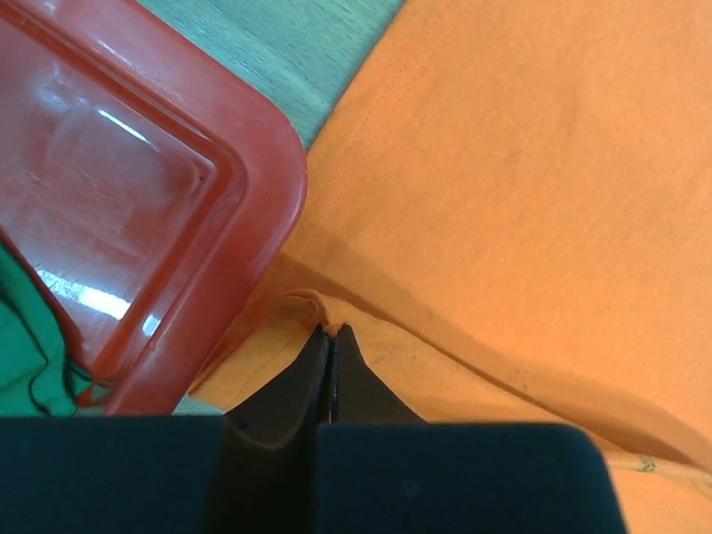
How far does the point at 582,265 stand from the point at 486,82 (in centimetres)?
9.9

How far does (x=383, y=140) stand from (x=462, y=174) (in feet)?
0.123

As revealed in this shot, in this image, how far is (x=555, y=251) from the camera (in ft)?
0.728

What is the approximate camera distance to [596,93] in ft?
0.685

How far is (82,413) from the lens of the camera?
0.171 metres

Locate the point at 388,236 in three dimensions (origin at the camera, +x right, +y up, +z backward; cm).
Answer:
(1.4, 1.3, -19.9)

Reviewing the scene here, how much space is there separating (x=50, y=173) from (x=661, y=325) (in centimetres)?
28.8

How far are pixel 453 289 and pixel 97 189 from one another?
147 mm

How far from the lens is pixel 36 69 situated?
0.492ft

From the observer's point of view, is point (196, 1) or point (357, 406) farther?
point (196, 1)

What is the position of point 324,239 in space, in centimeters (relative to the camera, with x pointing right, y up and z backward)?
(-1.3, 1.1, -19.2)

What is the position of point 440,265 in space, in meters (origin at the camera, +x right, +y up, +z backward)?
(0.037, 0.001, -0.208)

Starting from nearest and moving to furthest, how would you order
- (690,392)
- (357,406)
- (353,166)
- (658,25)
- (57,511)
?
(57,511) < (357,406) < (353,166) < (658,25) < (690,392)

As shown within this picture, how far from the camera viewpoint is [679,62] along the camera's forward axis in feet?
0.709

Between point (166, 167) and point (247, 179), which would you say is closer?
point (247, 179)

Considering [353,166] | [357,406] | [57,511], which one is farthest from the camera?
[353,166]

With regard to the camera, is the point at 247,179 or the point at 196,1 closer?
the point at 247,179

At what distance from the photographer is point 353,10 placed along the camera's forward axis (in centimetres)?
17.5

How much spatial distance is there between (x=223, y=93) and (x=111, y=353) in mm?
123

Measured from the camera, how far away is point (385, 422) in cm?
7.7

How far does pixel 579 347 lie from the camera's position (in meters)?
0.239

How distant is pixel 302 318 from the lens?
0.191m

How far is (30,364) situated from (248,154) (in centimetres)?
12.3
